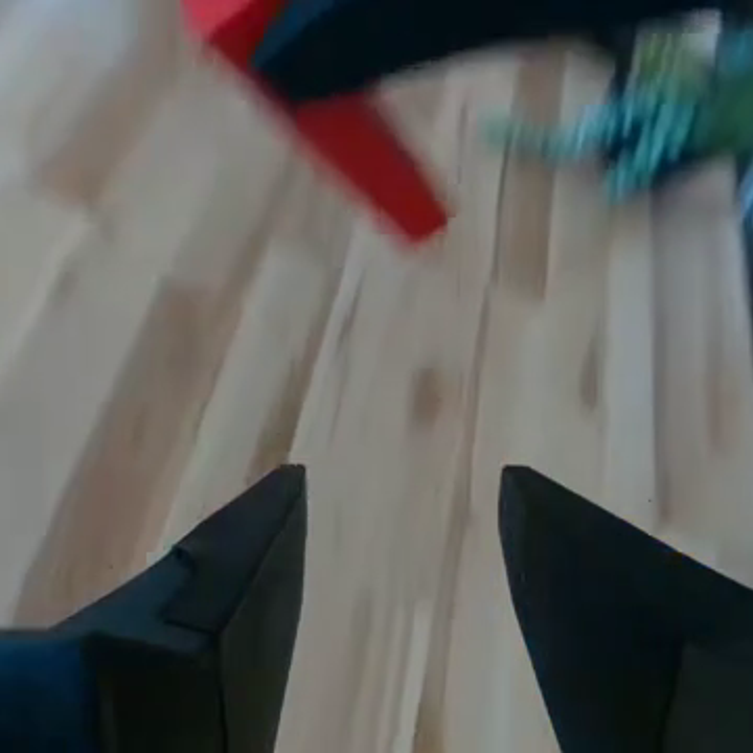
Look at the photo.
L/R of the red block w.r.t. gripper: Left.
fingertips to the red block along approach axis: 3 cm.
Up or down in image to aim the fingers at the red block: Up.
